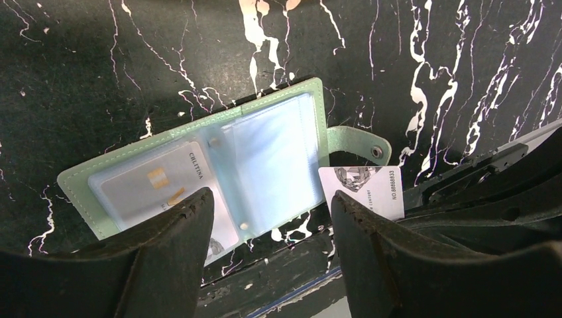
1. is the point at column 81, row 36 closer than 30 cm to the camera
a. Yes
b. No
a.
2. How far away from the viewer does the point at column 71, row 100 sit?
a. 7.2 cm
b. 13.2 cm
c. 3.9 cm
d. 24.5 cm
b.
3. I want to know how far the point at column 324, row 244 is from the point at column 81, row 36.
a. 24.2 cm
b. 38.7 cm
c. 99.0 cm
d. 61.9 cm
a.
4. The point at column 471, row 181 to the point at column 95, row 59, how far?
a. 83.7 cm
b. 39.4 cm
b.
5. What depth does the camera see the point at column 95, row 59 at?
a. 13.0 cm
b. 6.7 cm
a.
